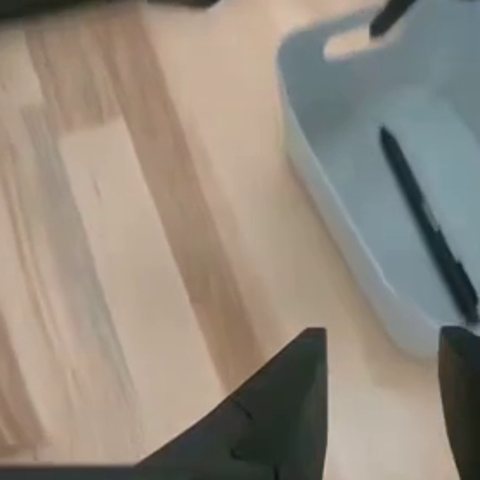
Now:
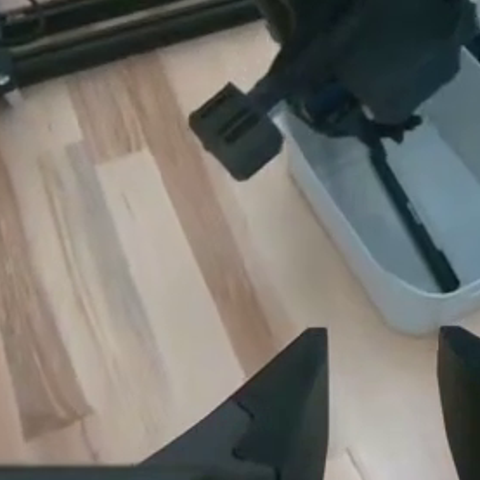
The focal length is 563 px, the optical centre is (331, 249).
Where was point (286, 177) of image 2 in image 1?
[282, 158]
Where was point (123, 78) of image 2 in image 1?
[95, 31]
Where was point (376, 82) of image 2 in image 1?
moved
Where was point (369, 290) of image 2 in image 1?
[374, 305]
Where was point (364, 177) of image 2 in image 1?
[374, 166]
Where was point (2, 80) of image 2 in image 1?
out of view
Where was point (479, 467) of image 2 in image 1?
on the gripper
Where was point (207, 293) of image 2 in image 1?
[185, 298]
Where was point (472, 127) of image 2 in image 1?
out of view
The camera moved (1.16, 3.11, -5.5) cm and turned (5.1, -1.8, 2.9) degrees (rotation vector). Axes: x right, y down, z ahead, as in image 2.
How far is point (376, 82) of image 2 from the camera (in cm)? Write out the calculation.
Same point in image 1: it moved, so can't triangulate
Estimated depth ≈ 24.7 cm
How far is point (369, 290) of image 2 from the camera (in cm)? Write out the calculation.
Same point in image 1: (374, 305)
Lens distortion: small
Corrected for the turn = (374, 305) rotated by (-5.1, 1.8, -2.9) degrees = (397, 354)
Shift in y = 354 − 290 = 64 px
Pixels from centre = 354 − 249 = 105 px
Depth = (focal length × move down − pixels from centre × move ahead) / shift = (563 × 3.11 − 105 × (-5.5)) / 64 = (1750.93 − (-577.5)) / 64 = 2328.43 / 64 = 36.4 cm
